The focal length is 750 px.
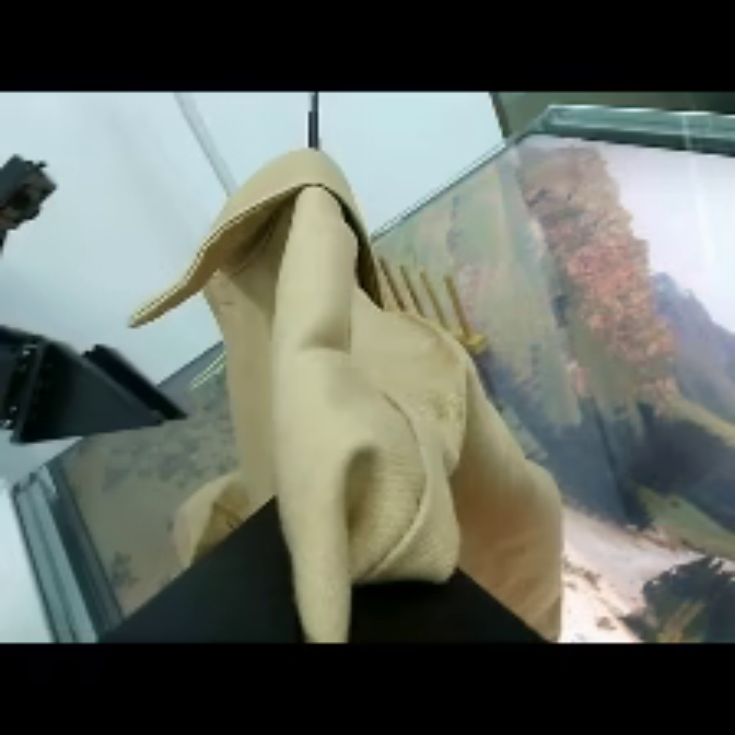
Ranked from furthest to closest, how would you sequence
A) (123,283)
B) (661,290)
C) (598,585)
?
(123,283), (661,290), (598,585)

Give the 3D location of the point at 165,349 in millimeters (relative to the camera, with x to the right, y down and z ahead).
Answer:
(-226, -84, 1113)

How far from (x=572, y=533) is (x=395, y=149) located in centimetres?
70.1

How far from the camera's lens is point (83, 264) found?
1.020 meters

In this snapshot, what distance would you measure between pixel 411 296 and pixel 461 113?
1.333ft

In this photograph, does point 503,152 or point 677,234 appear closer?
point 677,234

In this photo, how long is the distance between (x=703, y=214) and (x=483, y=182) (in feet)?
1.169

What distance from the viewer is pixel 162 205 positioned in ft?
3.368

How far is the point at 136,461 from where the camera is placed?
37.69 inches

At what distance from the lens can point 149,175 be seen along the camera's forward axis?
100.4 cm

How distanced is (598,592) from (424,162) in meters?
0.766

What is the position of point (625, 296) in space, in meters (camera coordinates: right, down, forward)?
(0.315, -0.112, 0.773)

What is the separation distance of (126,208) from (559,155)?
2.001ft

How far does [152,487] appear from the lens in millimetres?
896

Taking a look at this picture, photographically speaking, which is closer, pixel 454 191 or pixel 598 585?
pixel 598 585

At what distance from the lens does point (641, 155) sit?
3.199ft

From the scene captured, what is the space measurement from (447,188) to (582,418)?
0.577 m

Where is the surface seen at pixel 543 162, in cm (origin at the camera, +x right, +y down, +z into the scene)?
(32.1, -34.9, 107.6)

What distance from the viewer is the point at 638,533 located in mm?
567

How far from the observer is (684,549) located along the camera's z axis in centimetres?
54.2

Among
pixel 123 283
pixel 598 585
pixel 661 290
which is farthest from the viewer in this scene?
pixel 123 283

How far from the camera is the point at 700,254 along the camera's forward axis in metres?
0.775

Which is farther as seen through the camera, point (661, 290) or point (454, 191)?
point (454, 191)
